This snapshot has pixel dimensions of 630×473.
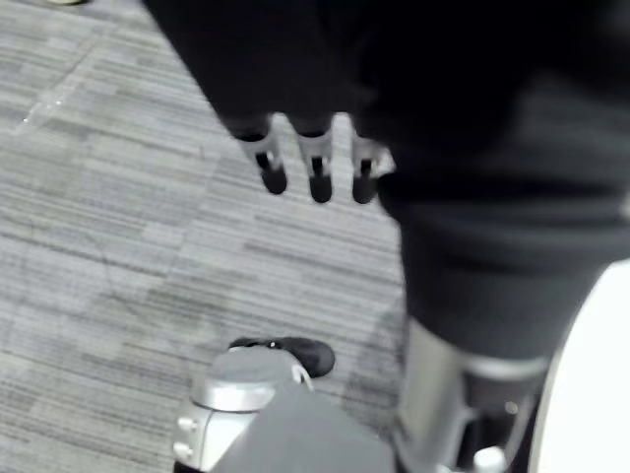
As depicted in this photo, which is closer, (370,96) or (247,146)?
(370,96)

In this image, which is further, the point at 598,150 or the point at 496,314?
the point at 496,314

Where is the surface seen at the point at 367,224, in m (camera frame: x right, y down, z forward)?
(0.102, -0.049, 0.683)

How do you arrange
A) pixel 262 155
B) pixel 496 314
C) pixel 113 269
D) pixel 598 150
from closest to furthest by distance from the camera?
pixel 598 150 → pixel 496 314 → pixel 262 155 → pixel 113 269

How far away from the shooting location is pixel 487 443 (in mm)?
126

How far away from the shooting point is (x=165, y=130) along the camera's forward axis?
704 millimetres

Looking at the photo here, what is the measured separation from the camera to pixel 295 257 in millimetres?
638

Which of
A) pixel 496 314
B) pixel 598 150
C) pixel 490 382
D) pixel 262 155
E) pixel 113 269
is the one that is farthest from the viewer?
pixel 113 269

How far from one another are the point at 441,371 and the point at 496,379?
0.02 metres

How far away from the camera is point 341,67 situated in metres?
0.07

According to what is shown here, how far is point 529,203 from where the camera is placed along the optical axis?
0.225 feet

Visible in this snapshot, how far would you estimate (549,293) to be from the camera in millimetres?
85

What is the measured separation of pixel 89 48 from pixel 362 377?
1023 millimetres

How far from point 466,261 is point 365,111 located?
46 millimetres

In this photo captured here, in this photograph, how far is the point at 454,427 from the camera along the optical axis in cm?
12.2

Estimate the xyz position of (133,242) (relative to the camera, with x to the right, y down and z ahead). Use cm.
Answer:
(-39.4, -0.6, 62.0)

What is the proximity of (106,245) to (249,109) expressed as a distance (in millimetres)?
672

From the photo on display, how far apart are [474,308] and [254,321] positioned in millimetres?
555

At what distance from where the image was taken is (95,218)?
0.63 metres

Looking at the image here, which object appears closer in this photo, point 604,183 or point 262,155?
point 604,183

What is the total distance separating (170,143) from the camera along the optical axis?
695mm

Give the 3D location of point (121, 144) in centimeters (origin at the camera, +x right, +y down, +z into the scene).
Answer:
(-46.0, -23.1, 68.1)

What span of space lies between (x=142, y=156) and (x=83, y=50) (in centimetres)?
35.5
